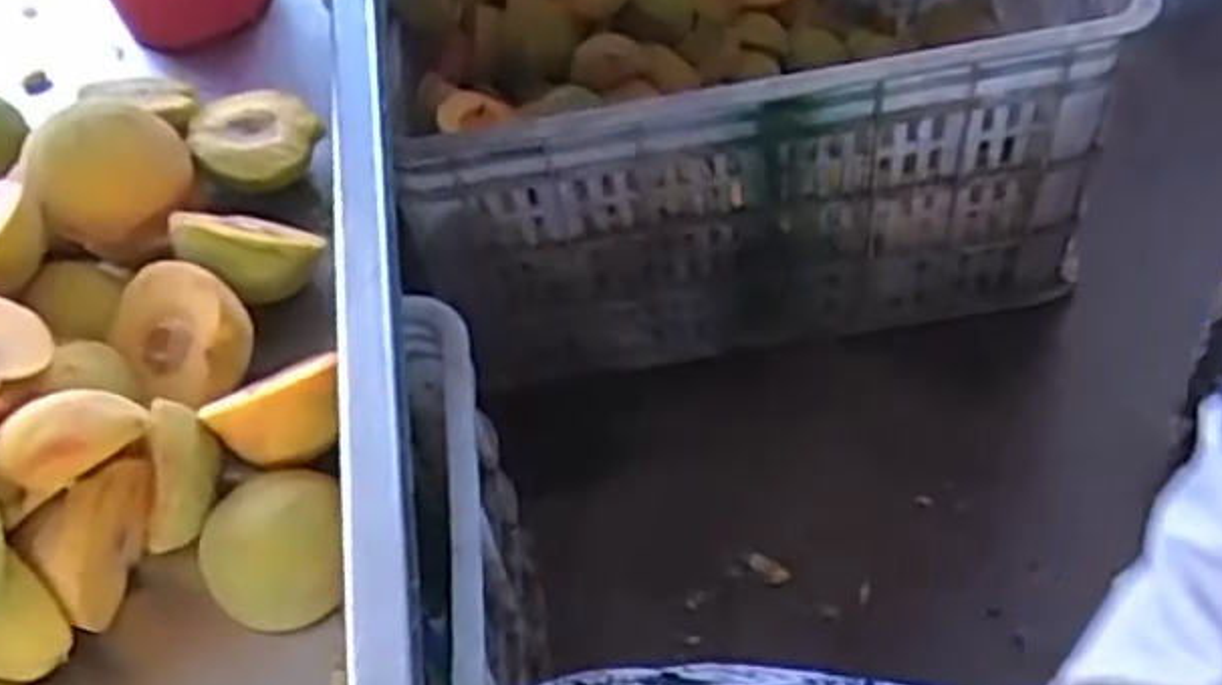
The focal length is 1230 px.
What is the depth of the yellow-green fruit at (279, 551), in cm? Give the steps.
Opposite edges: (271, 471), (271, 634)
True size ≈ 6.2 cm
Apparent size = 634 - 471 = 163 px
Depth = focal length × true size / apparent size = 1230 × 6.2 / 163 = 46.8 cm
